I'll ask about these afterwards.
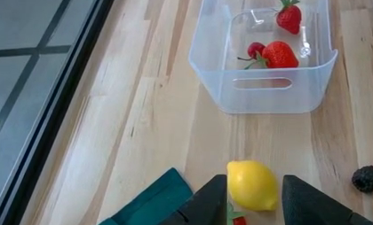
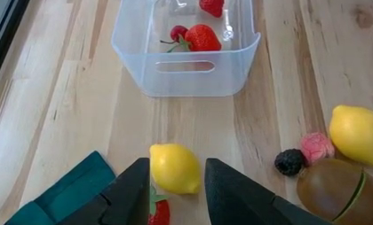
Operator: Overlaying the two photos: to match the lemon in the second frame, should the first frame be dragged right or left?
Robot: left
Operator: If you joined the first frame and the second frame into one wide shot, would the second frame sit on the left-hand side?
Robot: no
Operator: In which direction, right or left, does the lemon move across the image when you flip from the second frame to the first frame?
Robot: right
